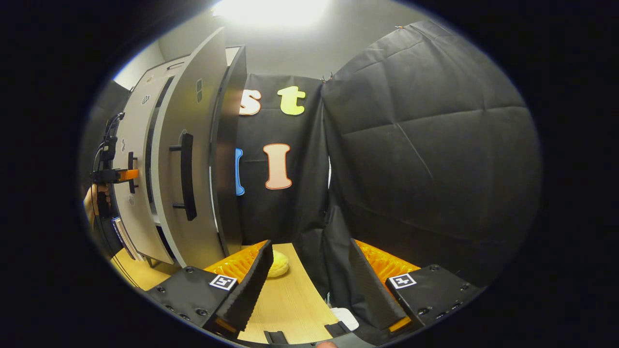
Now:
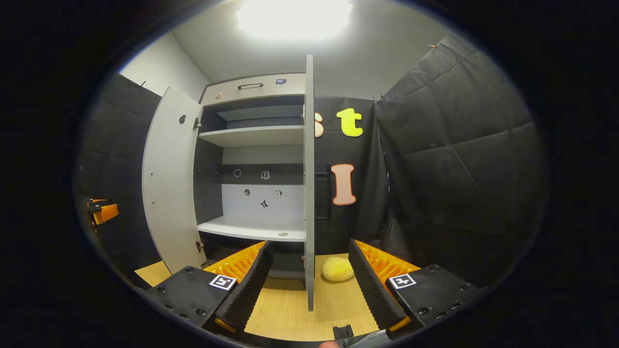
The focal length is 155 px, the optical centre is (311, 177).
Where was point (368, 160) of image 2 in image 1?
[308, 141]
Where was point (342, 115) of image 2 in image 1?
[283, 93]
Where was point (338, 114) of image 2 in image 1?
[279, 92]
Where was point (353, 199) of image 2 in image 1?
[288, 183]
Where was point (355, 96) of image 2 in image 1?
[303, 75]
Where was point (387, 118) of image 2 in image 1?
[332, 96]
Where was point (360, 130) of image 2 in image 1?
[301, 109]
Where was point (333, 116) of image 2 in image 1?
[273, 93]
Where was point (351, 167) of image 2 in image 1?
[286, 147]
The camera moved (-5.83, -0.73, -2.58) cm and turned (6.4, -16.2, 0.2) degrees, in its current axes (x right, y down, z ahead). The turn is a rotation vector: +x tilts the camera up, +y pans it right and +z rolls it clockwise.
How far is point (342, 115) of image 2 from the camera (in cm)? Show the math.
In image 1: (283, 93)
Lens distortion: too large to triangulate
Depth: about 40.4 cm
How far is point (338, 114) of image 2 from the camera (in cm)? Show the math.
In image 1: (279, 92)
Lens distortion: too large to triangulate
Depth: about 40.4 cm
